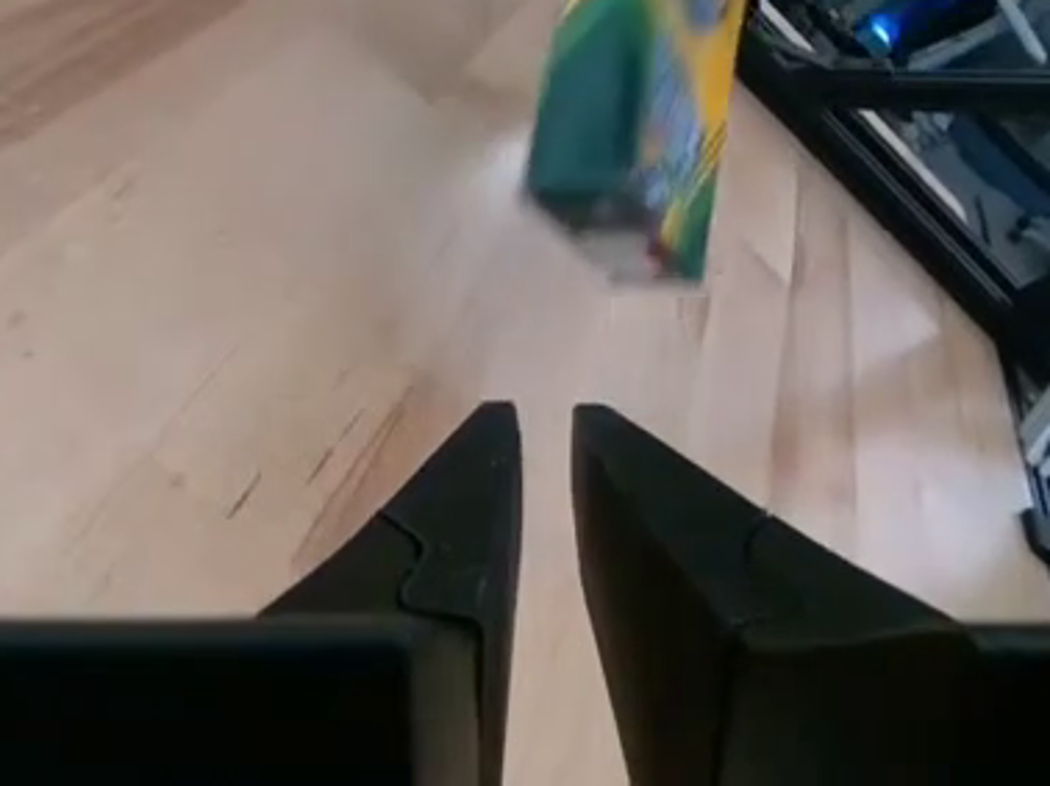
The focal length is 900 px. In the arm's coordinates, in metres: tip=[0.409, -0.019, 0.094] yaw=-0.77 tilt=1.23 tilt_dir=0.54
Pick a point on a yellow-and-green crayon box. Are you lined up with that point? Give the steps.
Yellow-and-green crayon box: pixel (637, 93)
Where the gripper would land, going straight down: (206, 707)
Offset right in the image ≈ 0.035 m
Offset up in the image ≈ 0.115 m
Image right, in the arm's axes = (cos(yaw), sin(yaw)) = (cos(-0.77), sin(-0.77)) = (0.718, -0.696)
Image up, in the arm's axes = (-sin(yaw), cos(yaw)) = (0.696, 0.718)
Move = offset right * image right + offset up * image up = 0.035 * (0.718, -0.696) + 0.115 * (0.696, 0.718) = (0.105, 0.058) m
Goal = tip + move = (0.409, -0.019) + (0.105, 0.058) = (0.514, 0.039) m
Distance to move = sqrt(0.105^2 + 0.058^2) = 0.120 m
Lined up (within 0.02 m)? 0.120 >= 0.02, so no
